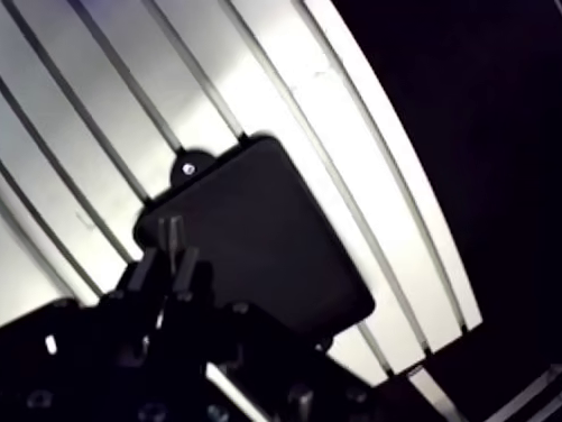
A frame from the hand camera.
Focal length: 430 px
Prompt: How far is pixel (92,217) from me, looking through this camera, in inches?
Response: about 14.4 in

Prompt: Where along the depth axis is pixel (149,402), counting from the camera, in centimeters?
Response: about 8.1 cm

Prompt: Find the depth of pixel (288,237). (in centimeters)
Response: about 38.4 cm

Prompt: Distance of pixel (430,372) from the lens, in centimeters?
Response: about 169.1 cm

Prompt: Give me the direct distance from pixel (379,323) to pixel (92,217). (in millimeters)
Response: about 305 mm

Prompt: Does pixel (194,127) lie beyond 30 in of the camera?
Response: nope

